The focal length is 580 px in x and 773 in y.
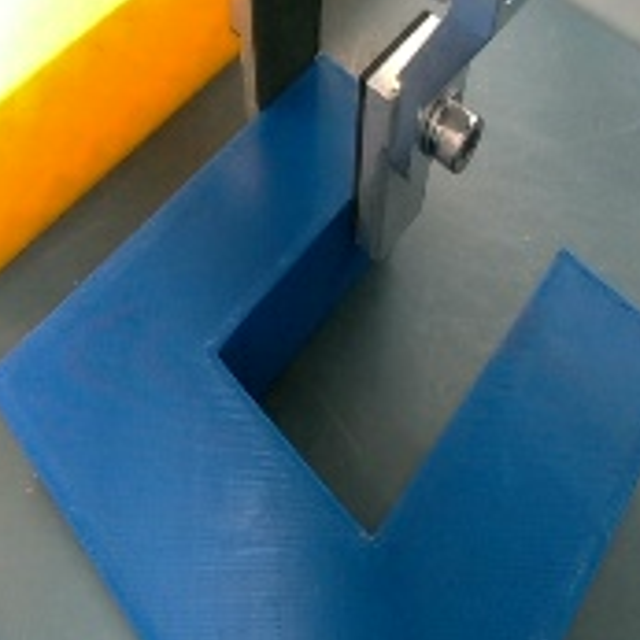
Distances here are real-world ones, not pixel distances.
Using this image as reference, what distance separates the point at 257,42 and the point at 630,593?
0.130 metres

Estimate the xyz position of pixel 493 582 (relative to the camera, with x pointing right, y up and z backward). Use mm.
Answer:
(31, -36, -107)

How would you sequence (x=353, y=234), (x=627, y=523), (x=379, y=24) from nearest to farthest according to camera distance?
(x=627, y=523), (x=353, y=234), (x=379, y=24)

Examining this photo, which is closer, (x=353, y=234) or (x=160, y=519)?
(x=160, y=519)

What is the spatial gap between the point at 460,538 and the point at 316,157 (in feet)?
0.258

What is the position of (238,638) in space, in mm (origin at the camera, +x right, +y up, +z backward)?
(-14, -42, -102)

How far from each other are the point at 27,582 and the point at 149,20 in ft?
0.369

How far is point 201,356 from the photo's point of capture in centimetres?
12.5

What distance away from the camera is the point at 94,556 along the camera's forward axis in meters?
0.108

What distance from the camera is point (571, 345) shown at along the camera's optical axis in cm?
12.7

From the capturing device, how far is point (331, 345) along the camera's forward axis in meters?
0.151

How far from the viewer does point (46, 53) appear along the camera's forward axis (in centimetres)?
13.9

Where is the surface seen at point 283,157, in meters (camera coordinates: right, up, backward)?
(-0.010, 0.032, -0.150)

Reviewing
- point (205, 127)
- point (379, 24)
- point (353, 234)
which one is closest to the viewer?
point (353, 234)

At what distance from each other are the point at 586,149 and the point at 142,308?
13.8 cm

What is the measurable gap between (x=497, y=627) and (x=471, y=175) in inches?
4.05

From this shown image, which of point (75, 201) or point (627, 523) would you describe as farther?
point (75, 201)

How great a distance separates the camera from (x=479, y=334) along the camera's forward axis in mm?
153

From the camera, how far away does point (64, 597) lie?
125 mm

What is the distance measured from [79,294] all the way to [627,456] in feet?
0.395

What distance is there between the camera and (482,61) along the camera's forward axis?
195 mm

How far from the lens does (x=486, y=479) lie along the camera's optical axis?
0.377 feet

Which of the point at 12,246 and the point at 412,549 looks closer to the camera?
the point at 412,549
